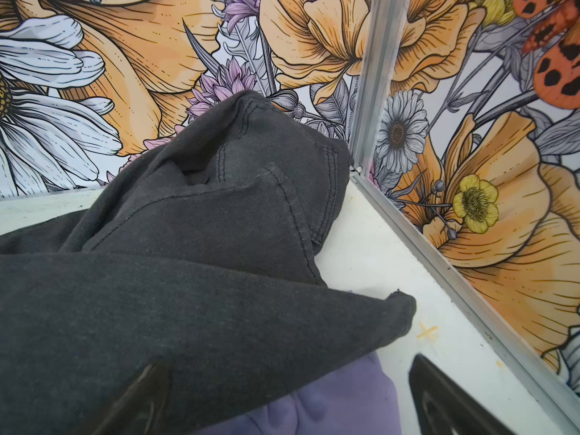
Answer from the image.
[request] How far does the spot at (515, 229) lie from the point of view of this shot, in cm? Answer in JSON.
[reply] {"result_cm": 25.6}
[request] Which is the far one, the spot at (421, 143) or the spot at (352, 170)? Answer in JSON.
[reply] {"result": "spot at (352, 170)"}
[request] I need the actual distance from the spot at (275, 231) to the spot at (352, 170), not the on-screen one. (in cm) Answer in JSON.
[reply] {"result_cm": 31.6}
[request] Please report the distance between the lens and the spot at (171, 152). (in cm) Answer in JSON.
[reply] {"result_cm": 20.6}
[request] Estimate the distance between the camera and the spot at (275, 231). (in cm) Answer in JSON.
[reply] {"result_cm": 20.6}
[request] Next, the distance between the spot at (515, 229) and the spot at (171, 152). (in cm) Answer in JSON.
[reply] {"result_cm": 34.5}
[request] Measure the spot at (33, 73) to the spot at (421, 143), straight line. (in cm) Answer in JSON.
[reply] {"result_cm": 53.0}
